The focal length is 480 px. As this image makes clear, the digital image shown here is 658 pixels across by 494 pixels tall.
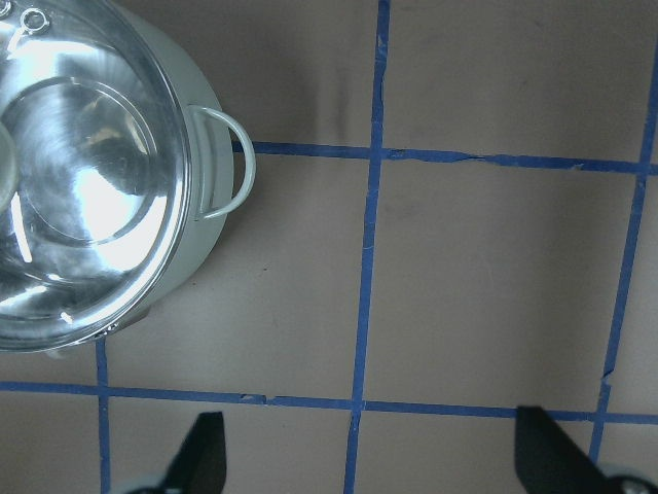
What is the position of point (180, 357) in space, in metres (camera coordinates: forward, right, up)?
(0.454, -0.143, -0.105)

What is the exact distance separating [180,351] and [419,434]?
24.5cm

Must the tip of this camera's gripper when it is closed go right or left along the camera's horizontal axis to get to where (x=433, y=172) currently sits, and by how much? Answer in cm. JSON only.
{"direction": "right", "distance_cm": 7.8}

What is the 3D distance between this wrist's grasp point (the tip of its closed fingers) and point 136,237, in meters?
0.283

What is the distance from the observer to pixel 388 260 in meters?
0.435

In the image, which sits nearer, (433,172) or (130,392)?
(433,172)

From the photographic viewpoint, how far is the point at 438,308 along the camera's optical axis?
1.454 ft

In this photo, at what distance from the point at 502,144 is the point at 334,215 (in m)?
0.158

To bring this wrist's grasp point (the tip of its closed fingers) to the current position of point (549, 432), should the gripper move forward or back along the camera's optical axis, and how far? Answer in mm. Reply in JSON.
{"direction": "back", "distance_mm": 35}

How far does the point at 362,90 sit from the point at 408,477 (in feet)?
1.221

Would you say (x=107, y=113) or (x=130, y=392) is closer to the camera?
(x=107, y=113)

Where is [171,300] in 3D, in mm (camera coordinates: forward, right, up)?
(443, -148, -49)

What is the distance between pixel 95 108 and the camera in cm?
37.9

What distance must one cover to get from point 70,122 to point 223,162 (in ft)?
0.444

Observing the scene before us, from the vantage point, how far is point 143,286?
0.312m

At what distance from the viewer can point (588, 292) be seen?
1.442ft

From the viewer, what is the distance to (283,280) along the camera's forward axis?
0.439 metres

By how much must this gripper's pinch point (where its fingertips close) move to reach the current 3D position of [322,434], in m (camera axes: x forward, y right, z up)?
(0.307, -0.020, -0.126)

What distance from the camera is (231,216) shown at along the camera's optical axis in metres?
0.429

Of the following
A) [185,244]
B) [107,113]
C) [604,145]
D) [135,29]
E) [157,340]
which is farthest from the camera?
[157,340]

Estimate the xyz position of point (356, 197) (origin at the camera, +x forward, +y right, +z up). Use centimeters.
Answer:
(42.5, 2.2, 4.4)

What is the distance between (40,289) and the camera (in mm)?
364

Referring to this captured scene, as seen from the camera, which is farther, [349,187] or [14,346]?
[349,187]

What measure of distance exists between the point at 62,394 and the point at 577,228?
50.7cm

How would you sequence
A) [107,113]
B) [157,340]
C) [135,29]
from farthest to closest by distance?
[157,340]
[107,113]
[135,29]

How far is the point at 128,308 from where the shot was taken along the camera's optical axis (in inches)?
12.42

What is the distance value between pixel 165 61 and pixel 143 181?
115 mm
